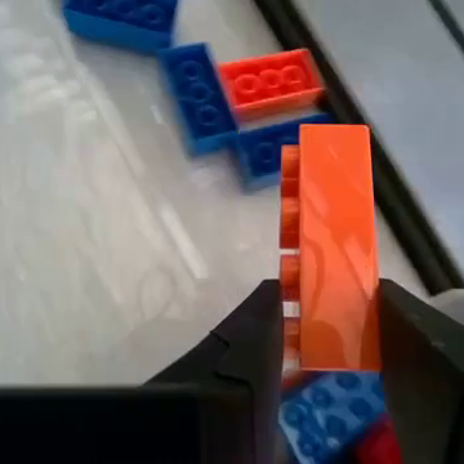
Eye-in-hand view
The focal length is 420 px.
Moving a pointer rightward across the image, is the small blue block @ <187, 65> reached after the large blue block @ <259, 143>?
no
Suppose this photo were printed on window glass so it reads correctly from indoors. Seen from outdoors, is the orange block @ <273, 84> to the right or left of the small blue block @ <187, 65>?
left
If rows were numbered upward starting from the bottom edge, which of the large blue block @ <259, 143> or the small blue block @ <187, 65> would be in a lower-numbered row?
the large blue block
